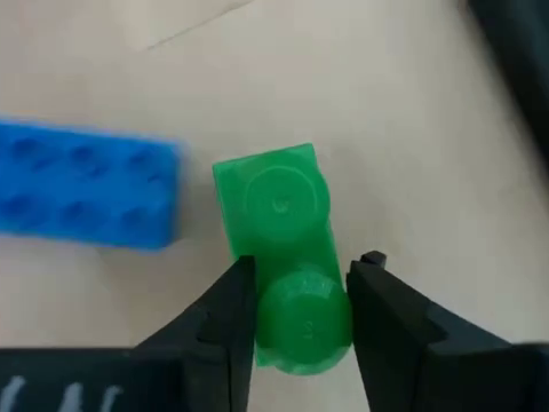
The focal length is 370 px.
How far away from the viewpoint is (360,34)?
0.406 ft

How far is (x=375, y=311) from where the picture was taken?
7.7cm

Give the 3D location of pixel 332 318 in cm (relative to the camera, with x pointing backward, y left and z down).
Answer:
(-8.5, -1.3, 2.6)

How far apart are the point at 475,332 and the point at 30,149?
109mm

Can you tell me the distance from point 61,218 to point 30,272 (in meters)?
0.03

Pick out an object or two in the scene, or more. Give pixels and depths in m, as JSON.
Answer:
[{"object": "green block", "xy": [285, 252], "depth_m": 0.095}, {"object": "blue block", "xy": [57, 197], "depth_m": 0.095}]

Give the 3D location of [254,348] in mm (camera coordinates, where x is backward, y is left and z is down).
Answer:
(-92, 5, 36)

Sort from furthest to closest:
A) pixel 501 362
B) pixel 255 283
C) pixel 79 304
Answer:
pixel 79 304, pixel 255 283, pixel 501 362

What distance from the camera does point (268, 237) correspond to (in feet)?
0.31

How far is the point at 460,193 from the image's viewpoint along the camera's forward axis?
5.10 inches

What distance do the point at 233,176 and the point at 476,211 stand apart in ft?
0.29

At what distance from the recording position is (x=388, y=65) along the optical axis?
125 mm

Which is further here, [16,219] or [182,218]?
[182,218]

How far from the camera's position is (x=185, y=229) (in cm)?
12.0

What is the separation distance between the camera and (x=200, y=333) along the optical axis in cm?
6.2

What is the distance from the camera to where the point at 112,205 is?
9.6cm

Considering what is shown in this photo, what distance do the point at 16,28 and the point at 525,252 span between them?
7.30 inches

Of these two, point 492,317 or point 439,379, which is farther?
point 492,317
